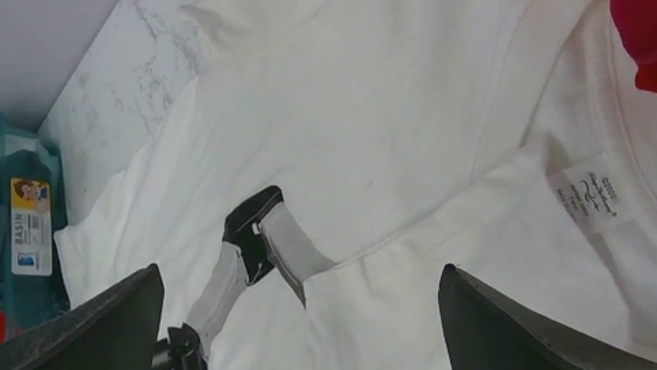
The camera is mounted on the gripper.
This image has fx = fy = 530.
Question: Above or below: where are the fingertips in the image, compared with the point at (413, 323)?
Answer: above

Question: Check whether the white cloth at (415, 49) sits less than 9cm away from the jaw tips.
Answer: no

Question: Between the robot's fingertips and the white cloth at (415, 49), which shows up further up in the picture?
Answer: the white cloth at (415, 49)

